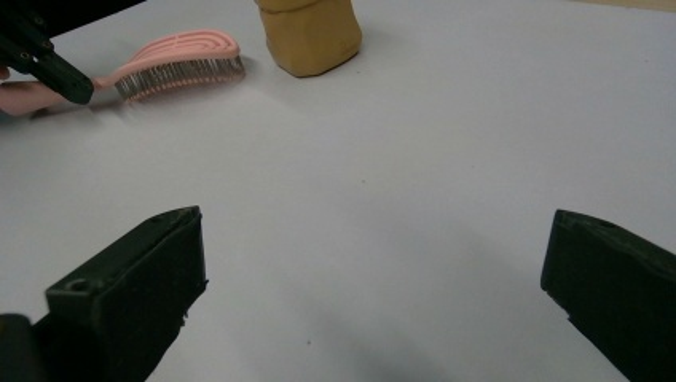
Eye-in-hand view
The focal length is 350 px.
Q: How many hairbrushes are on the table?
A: There is one hairbrush on the table.
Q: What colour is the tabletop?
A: The tabletop is a pale greyish white.
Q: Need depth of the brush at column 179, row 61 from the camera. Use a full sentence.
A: The brush at column 179, row 61 is at a depth of 12.1 inches.
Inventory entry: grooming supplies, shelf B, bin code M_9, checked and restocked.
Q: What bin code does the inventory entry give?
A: M_9
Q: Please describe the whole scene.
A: A pale surface fills most of the view, with dark gripper jaws at the lower left and lower right. Near the top left, a pink item with bristles lies beside another dark gripper-like part, and a faceted tan object stands to its right. The middle of the surface is mostly empty.
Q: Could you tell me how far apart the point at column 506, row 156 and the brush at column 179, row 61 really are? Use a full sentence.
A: As the crow flies, the point at column 506, row 156 to the brush at column 179, row 61 is 11.0 inches.
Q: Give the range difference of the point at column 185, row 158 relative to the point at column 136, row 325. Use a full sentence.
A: The depth offset of the point at column 185, row 158 relative to the point at column 136, row 325 is 7.6 inches.
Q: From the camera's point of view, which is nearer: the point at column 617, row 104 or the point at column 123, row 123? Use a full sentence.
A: Measured from the camera, the closer of the point at column 617, row 104 and the point at column 123, row 123 is the point at column 617, row 104.
